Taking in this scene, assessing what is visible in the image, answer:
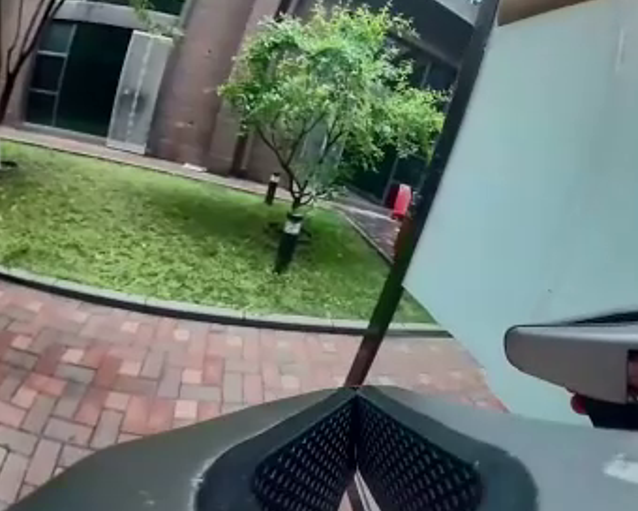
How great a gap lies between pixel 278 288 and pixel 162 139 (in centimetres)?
539.1

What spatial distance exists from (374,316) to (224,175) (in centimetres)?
591.9

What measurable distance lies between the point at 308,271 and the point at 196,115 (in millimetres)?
4967

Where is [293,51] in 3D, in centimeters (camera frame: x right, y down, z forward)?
(-28.7, -204.7, 244.6)

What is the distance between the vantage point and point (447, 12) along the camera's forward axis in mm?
4893

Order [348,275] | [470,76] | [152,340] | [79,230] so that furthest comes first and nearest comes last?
1. [348,275]
2. [79,230]
3. [152,340]
4. [470,76]

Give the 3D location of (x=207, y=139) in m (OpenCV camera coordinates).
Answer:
(-2.489, -2.503, 5.741)

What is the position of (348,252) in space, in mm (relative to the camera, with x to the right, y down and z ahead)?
(364, -33, 3526)

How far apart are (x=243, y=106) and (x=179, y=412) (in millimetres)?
2661

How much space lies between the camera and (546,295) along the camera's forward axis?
1.289 ft

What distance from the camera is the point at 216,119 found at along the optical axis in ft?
18.21

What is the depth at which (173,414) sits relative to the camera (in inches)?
40.89

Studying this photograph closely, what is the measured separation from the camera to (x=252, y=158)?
601.4cm

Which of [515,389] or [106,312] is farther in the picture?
[106,312]

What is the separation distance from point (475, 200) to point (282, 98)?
2324mm

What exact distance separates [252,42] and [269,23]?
0.29 metres

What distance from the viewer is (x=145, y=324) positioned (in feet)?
4.75

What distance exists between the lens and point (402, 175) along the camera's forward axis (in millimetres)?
6937

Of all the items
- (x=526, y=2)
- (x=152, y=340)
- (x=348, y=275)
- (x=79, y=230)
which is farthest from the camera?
(x=348, y=275)

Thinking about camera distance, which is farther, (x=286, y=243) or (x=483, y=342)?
(x=286, y=243)

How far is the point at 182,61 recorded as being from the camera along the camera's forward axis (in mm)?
4943

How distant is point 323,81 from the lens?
239.7 centimetres

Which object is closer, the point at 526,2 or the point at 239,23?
the point at 526,2
